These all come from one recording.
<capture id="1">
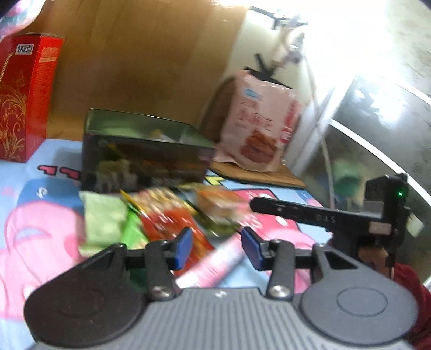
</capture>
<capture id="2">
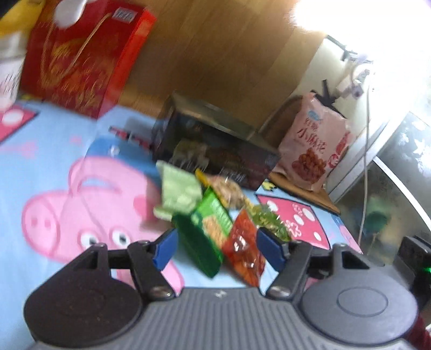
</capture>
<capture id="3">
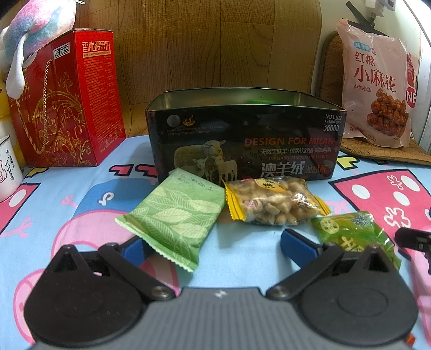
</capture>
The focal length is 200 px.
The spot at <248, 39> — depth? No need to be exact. 28 centimeters
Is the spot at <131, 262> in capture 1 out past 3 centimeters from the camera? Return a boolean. true
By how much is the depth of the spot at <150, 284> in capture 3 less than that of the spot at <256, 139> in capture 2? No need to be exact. 29 centimeters
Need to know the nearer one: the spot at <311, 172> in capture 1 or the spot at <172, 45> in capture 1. the spot at <172, 45> in capture 1
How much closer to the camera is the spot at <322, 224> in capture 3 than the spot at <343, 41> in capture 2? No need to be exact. 23 centimeters
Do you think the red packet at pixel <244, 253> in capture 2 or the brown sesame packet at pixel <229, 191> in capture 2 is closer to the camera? the red packet
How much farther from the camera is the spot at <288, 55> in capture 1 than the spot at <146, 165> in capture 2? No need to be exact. 15 centimeters
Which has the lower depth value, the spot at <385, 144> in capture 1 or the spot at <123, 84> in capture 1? the spot at <385, 144> in capture 1
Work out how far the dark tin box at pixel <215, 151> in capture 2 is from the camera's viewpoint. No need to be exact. 31 centimeters
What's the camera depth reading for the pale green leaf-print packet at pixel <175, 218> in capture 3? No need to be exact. 14 centimeters
